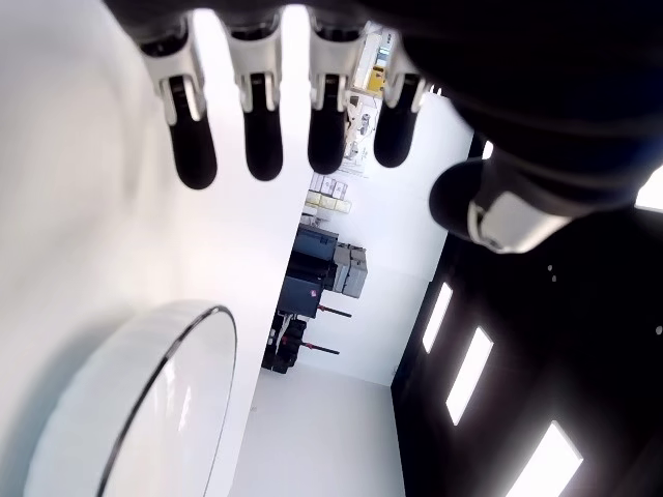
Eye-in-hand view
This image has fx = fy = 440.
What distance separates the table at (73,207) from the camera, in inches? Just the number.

4.1

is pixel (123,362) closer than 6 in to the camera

Yes

